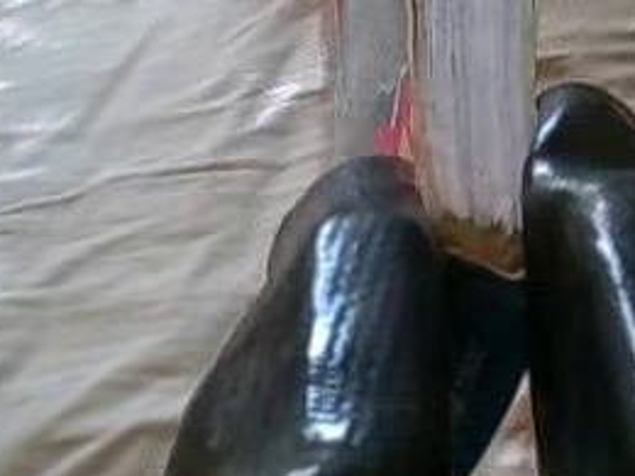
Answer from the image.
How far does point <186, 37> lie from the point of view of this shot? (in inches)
34.6 in or so.
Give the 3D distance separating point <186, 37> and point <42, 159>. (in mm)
Straight line: 176 mm.
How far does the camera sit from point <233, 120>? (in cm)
Somewhere near 77.6 cm.
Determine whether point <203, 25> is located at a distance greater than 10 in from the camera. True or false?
true
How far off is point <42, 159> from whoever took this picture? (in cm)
Point <42, 159> sits about 78.7 cm away.
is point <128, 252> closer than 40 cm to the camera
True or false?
false
